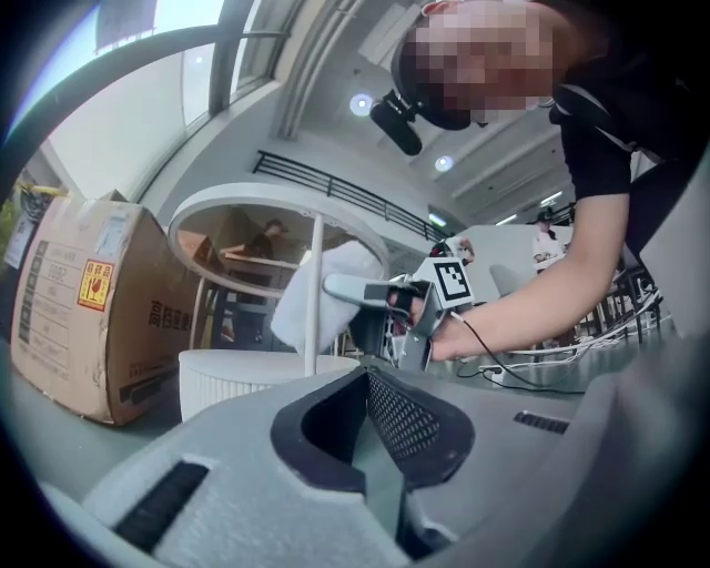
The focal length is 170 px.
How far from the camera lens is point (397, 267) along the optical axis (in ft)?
17.479

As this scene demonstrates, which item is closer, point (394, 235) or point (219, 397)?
point (219, 397)

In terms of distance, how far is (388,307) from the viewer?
19.2 cm

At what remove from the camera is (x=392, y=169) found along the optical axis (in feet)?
15.383

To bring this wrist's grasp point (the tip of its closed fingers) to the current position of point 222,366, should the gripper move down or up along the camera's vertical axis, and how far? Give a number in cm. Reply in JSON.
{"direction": "down", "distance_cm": 8.6}

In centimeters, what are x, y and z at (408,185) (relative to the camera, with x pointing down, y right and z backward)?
(-326.3, 159.5, -493.2)

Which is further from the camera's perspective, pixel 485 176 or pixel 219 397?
pixel 485 176

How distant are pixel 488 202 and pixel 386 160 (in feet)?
17.034

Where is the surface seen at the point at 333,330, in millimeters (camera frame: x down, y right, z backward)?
(53, -31, -191)

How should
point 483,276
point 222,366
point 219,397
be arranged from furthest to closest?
point 483,276, point 222,366, point 219,397

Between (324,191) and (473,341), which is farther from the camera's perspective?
(324,191)

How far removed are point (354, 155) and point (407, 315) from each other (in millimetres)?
5273

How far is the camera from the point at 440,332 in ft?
0.631

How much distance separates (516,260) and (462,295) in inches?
200.53

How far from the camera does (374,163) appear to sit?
4326 mm

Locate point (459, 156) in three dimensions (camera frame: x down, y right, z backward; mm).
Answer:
(-4472, 3469, -4496)

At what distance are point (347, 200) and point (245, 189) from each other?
3773 mm

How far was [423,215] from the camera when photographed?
4964 millimetres

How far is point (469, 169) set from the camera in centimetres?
491.4

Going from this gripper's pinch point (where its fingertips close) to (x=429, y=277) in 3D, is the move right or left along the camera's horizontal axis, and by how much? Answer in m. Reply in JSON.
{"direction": "right", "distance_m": 0.076}

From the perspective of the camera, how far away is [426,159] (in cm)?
489.4

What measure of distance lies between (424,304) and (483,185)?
8.233 metres

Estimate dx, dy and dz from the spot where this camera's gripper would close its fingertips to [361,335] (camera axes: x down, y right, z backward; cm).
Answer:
(1.8, -0.7, -12.1)

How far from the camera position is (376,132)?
3989mm

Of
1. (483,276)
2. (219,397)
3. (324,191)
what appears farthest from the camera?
(483,276)

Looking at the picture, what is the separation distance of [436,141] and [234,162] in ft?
18.808

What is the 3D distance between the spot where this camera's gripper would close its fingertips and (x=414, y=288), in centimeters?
11.4
